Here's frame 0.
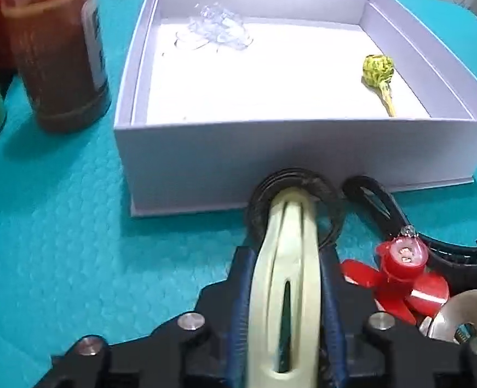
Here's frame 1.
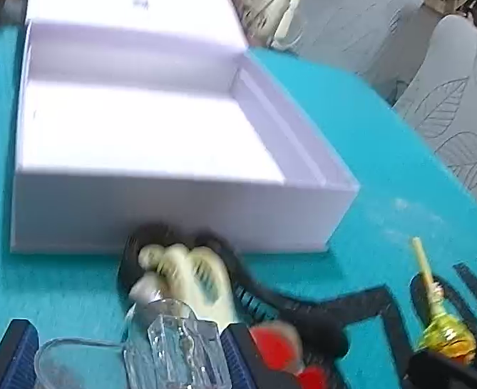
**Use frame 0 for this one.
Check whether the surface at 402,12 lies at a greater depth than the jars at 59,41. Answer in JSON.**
{"answer": true}

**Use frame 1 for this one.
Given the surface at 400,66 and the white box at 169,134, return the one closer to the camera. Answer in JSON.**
{"answer": "white box at 169,134"}

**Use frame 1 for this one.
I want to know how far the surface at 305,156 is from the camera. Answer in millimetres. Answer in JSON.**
{"answer_mm": 352}

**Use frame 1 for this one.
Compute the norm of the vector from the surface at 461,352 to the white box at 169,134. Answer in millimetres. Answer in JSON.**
{"answer_mm": 286}

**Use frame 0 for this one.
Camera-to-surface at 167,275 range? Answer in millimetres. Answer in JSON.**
{"answer_mm": 151}

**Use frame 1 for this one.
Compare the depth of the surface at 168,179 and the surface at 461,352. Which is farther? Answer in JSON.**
{"answer": "surface at 168,179"}

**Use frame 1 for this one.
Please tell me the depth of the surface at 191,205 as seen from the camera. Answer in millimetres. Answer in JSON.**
{"answer_mm": 250}

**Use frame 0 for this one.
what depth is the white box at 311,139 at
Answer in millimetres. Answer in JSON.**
{"answer_mm": 143}

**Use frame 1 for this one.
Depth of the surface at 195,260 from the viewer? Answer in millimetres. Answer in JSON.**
{"answer_mm": 192}

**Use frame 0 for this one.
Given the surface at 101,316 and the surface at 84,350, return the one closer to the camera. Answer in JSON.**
{"answer": "surface at 84,350"}

